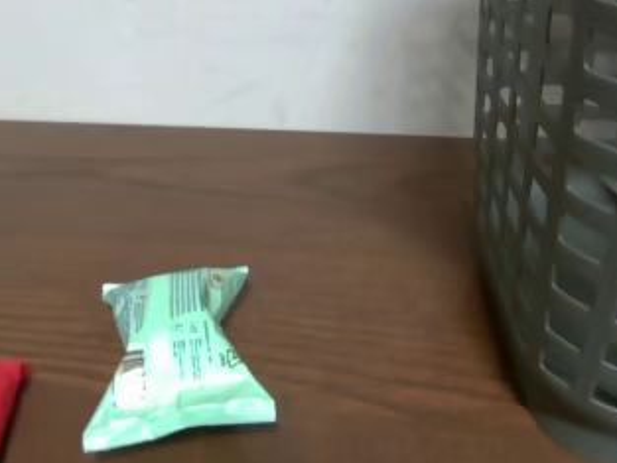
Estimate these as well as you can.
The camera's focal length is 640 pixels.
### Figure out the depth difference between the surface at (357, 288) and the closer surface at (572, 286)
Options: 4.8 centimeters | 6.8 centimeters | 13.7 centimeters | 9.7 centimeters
13.7 centimeters

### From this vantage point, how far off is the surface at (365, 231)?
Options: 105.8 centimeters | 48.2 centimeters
48.2 centimeters

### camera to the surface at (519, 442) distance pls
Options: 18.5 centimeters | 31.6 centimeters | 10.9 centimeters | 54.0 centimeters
31.6 centimeters

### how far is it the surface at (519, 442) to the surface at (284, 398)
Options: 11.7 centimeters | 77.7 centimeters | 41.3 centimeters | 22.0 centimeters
11.7 centimeters

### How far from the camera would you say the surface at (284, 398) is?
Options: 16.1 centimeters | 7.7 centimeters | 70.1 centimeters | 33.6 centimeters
33.6 centimeters

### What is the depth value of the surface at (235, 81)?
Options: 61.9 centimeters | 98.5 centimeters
61.9 centimeters

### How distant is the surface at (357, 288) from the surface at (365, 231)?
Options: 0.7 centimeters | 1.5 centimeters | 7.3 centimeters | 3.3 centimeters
7.3 centimeters

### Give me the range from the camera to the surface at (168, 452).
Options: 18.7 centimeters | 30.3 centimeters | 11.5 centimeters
30.3 centimeters

